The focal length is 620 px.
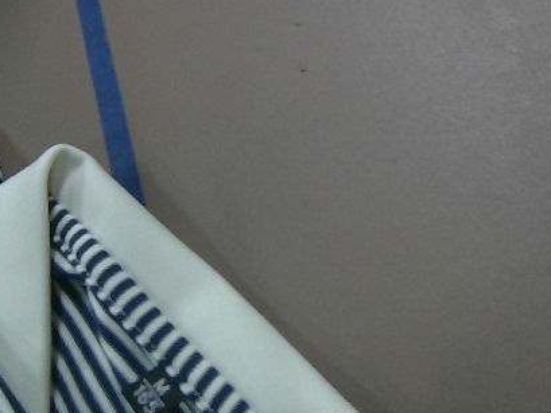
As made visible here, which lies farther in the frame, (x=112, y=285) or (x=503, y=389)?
(x=112, y=285)

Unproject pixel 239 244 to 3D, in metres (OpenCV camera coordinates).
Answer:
(-0.012, 0.012, 0.211)

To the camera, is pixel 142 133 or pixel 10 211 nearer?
pixel 10 211

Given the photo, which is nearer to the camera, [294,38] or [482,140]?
[482,140]

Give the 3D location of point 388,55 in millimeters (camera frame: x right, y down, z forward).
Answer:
(41, -55, 220)

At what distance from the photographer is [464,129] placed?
0.202 metres

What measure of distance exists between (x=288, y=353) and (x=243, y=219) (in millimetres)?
52

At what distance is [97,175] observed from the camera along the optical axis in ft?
0.708

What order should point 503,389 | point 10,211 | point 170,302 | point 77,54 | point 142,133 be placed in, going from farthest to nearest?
point 77,54
point 142,133
point 10,211
point 170,302
point 503,389

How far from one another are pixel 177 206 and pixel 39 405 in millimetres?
74

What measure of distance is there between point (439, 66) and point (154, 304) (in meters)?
0.124

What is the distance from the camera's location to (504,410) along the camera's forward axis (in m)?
0.171

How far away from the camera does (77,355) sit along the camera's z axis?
0.201 m

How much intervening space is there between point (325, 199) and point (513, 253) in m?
0.062

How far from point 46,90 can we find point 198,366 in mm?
141

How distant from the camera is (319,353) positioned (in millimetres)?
191

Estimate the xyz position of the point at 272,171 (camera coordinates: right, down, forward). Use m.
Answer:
(-0.001, -0.012, 0.217)

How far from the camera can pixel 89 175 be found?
21.6cm

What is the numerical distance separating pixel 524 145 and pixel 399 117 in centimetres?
4.3

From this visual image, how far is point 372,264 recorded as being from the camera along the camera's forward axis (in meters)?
0.196

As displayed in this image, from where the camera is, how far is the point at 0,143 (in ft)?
0.846

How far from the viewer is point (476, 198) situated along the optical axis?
0.193m

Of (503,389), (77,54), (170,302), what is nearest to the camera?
(503,389)
